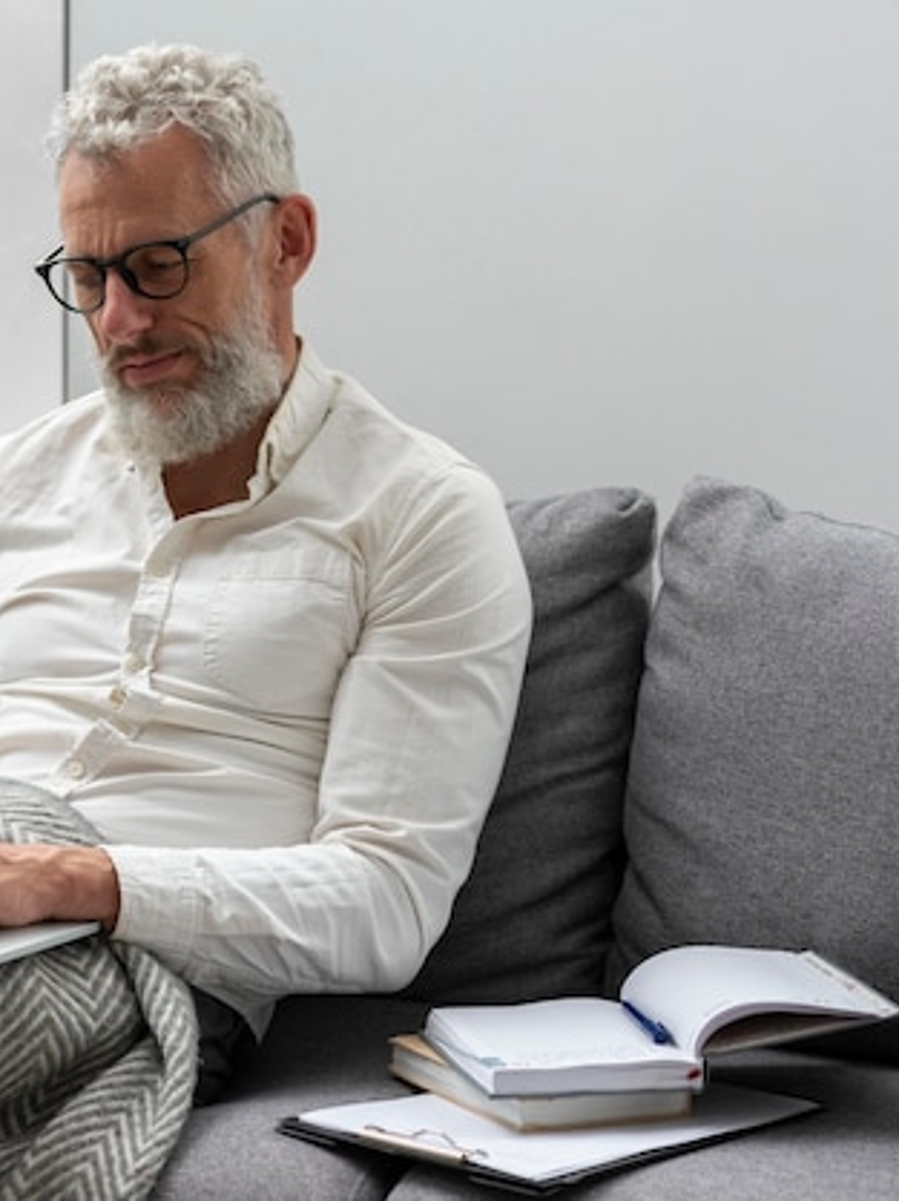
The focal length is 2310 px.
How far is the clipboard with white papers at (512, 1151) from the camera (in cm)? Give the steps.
Edge pixels: (281, 1121), (818, 1111)
True span ≈ 38.2 cm
Apparent span = √((818 - 281)² + (1121 - 1111)²) = 537 px
Depth = focal length · true span / apparent span = 2310 · 38.2 / 537 = 164.3 cm
